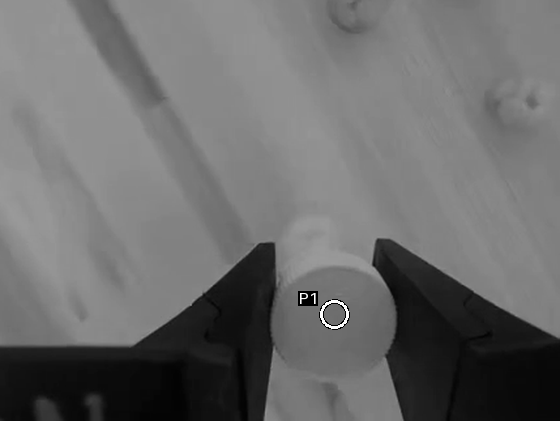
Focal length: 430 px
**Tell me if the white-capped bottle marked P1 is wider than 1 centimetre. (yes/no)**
Yes

